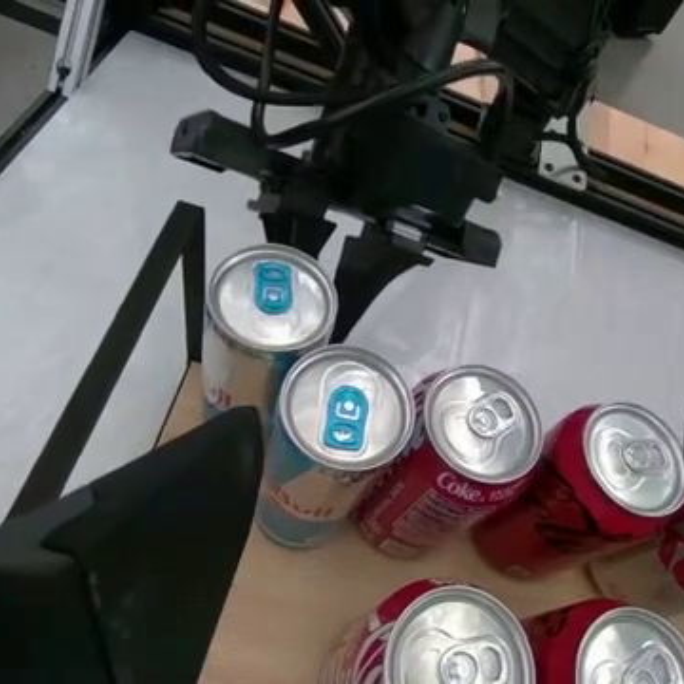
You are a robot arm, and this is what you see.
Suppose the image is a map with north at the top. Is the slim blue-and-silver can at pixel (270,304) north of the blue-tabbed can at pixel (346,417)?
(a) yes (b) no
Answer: a
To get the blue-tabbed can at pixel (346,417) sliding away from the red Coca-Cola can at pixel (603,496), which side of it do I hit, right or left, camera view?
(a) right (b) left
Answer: a
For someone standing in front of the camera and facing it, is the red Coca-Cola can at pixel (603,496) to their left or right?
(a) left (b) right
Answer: a
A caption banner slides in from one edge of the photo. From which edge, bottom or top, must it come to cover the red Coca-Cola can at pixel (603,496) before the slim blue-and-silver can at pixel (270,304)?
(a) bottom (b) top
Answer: a
